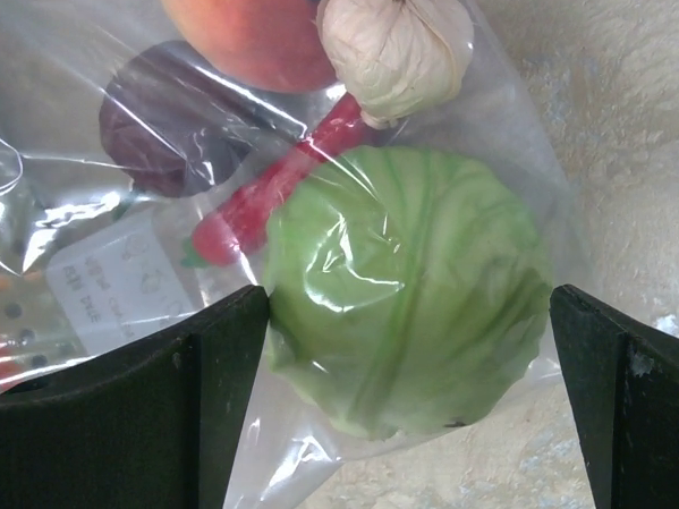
Looking at this photo, which side of the round green cabbage at pixel <409, 264> holds the red chili at pixel <229, 236>, right or left?
Left
In 'the red chili at pixel <229, 236> is ___ the camera than the round green cabbage at pixel <409, 264>', which phrase, farther from or closer to, would make the sentence right?
Farther from
If a spotlight sweeping sideways lit the round green cabbage at pixel <409, 264> first and then the red chili at pixel <229, 236>, which way was it moving, left or right?
Left
If a ripple spread out evenly in all directions from the camera, which object would it pass second, the red chili at pixel <229, 236> or the round green cabbage at pixel <409, 264>?
The red chili
